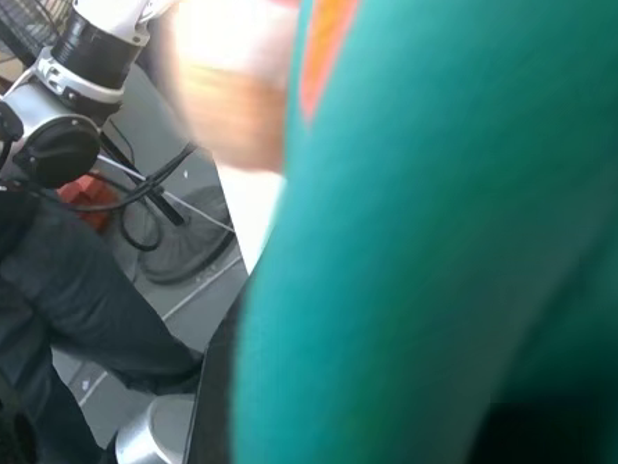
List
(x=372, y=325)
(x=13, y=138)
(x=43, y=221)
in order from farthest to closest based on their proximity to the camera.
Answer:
(x=43, y=221)
(x=13, y=138)
(x=372, y=325)

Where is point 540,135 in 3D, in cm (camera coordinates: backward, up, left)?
(-6.5, 1.2, -2.8)

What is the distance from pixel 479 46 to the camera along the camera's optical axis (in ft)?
0.204

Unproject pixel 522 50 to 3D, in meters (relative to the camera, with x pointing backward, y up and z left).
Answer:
(-0.063, 0.021, -0.025)

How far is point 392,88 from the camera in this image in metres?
0.063

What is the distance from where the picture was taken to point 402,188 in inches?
2.42

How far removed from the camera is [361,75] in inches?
2.55

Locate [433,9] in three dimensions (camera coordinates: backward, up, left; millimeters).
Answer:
(-63, 26, -15)

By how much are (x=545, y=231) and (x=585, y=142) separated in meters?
0.012

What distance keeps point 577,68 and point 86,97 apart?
0.376 m

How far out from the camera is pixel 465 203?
2.53 inches

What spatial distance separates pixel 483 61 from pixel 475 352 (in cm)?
3.5

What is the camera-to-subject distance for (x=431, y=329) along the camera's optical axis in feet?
0.209

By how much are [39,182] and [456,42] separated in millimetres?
375

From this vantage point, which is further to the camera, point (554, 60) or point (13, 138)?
point (13, 138)

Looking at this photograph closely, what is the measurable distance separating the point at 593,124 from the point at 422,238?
0.026 m

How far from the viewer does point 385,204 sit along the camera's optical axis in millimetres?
60

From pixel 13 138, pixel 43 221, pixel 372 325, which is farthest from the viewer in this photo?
pixel 43 221

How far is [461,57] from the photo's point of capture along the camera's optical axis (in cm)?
6.2

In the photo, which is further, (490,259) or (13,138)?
(13,138)

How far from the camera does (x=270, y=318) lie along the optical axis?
57mm

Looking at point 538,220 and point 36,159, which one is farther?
point 36,159
